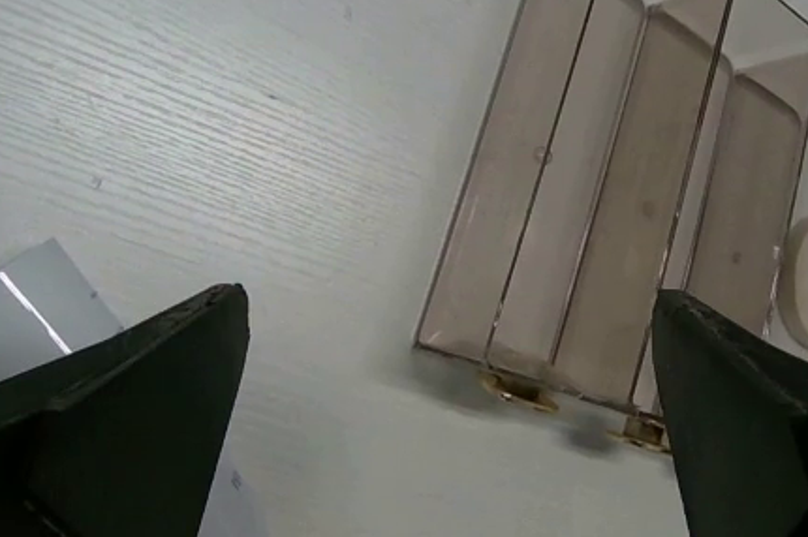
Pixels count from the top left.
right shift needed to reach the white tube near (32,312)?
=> Nope
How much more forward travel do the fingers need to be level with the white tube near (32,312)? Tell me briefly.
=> Something like 5.2 cm.
